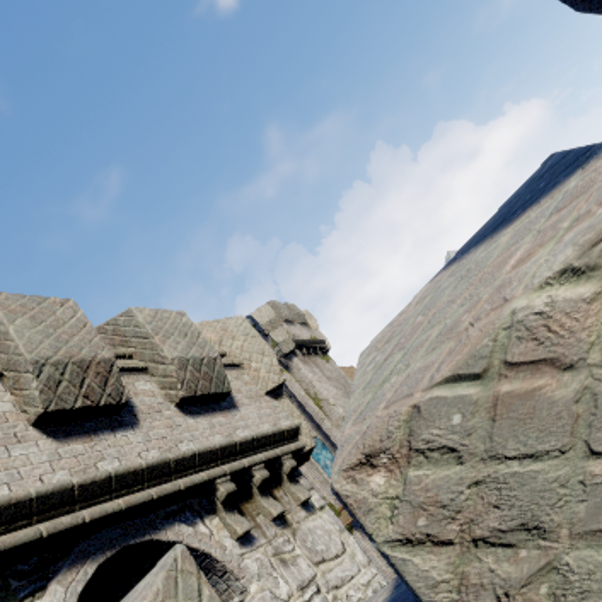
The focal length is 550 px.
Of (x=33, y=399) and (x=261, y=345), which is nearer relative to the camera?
(x=33, y=399)

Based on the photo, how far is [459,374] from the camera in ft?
4.80

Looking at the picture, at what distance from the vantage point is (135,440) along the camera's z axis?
23.3 ft

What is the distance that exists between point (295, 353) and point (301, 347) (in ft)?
2.74

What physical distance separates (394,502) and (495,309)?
604 millimetres

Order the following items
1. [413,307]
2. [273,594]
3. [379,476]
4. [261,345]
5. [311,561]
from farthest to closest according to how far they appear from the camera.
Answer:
[261,345]
[311,561]
[273,594]
[413,307]
[379,476]

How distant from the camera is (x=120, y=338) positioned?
351 inches

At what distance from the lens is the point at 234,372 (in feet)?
34.8

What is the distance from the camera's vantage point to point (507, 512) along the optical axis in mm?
1375

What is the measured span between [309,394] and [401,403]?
34.8 metres

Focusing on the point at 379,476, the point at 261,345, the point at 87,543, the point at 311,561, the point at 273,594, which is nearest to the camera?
the point at 379,476

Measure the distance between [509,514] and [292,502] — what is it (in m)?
8.54

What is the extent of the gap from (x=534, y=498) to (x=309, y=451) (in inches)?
371

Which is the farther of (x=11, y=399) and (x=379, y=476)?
(x=11, y=399)

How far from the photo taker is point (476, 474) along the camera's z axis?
4.65ft

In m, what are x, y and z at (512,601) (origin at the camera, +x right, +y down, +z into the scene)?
(0.54, 0.77, 1.35)

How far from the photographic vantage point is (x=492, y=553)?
4.53ft

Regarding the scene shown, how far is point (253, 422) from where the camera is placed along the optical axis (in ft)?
31.5

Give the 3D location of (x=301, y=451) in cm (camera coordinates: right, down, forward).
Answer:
(-1, 292, 1028)

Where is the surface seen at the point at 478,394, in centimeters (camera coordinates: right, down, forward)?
(46, 25, 144)

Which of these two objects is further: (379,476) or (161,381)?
(161,381)

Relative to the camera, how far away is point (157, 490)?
266 inches

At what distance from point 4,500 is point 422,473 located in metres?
5.03
